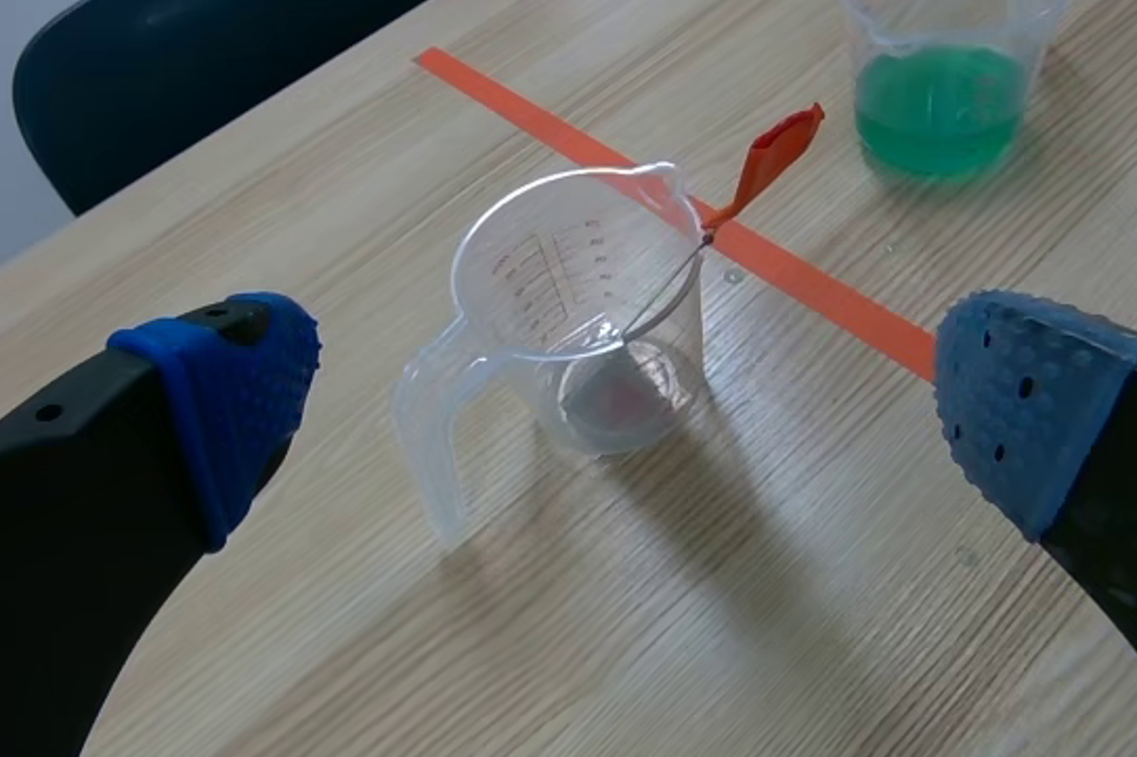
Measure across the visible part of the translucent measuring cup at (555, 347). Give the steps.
True span ≈ 10.7 cm
Edges: (488, 211), (608, 454)
Span in pixels = √((608 − 488)² + (454 − 211)²) = 271 px
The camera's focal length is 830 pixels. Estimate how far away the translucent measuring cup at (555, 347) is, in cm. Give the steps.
Distance = focal length × true span / span in pixels = 830 × 10.7 / 271 = 32.8 cm
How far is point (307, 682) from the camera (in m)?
0.302
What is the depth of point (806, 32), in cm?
48.9
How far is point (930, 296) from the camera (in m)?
0.345
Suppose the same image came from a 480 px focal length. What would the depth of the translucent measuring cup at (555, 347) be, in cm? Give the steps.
Distance = focal length × true span / span in pixels = 480 × 10.7 / 271 = 19.0 cm
